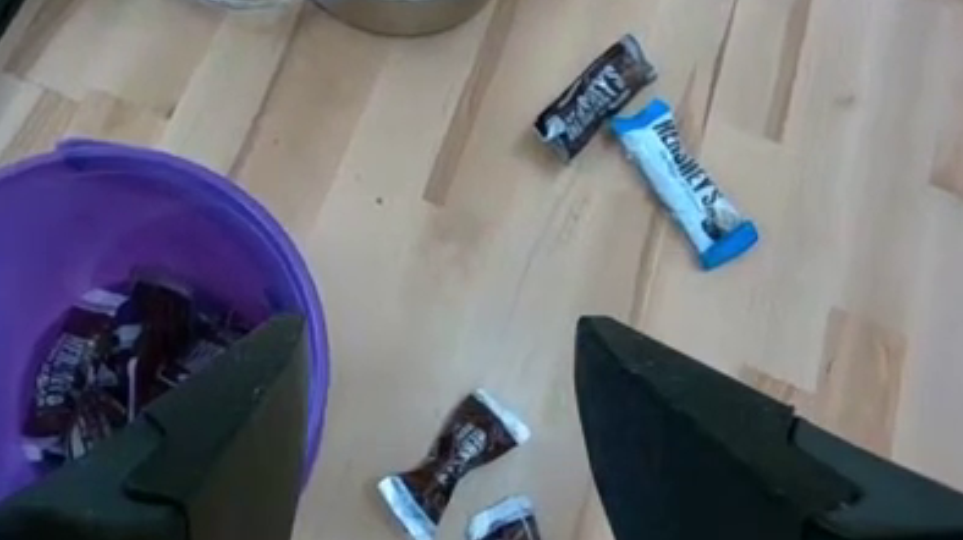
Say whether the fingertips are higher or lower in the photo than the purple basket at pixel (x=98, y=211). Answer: In the photo, the fingertips appear lower than the purple basket at pixel (x=98, y=211).
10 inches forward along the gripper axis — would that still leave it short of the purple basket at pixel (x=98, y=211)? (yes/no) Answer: no
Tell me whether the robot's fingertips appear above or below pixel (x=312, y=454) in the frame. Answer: In the frame, the robot's fingertips are above pixel (x=312, y=454).
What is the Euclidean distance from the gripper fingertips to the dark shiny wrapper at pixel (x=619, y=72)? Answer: 0.346 metres away.
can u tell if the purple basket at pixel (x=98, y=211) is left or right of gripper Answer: Pretty sure it's left.
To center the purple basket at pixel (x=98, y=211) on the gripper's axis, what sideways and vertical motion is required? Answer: The gripper should go 0.116 metres left and 0.048 metres down.
